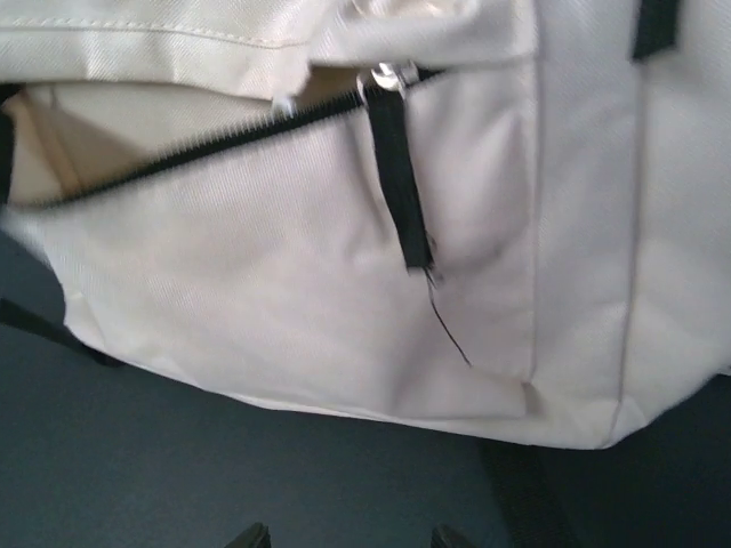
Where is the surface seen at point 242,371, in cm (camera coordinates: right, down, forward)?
(-4.9, 3.9, 19.6)

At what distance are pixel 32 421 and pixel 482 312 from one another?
0.882 feet

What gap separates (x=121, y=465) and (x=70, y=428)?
43 mm

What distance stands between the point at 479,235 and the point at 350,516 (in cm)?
15.2

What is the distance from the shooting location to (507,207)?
0.151m

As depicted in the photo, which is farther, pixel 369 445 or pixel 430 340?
pixel 369 445

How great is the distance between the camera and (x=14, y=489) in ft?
0.850

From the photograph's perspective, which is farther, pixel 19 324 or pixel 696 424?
pixel 19 324

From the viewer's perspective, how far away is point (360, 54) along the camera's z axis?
0.436 ft

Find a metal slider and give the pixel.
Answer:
(384, 75)

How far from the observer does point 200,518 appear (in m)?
0.238

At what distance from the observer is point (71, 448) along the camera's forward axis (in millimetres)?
267

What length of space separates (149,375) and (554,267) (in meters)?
0.232

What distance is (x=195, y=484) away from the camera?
247mm

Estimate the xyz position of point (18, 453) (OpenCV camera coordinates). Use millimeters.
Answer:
(-198, 103, 269)

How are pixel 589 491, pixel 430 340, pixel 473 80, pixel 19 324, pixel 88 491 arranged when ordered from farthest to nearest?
pixel 19 324 > pixel 88 491 > pixel 589 491 > pixel 430 340 > pixel 473 80

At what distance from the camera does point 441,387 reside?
18.8 centimetres

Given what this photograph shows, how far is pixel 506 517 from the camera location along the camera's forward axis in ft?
0.721
